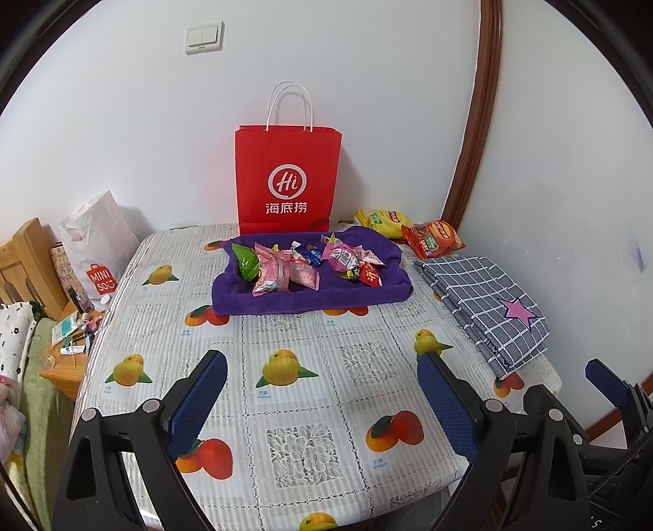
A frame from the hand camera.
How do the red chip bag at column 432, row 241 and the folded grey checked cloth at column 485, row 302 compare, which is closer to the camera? the folded grey checked cloth
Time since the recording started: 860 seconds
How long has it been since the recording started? 860 seconds
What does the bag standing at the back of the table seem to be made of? It seems to be made of paper.
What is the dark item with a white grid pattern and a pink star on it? A folded checked cloth
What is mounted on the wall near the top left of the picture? It is a white light switch.
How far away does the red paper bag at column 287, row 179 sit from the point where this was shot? ~51.5 centimetres
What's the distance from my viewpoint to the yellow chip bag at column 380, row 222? ~65.9 centimetres
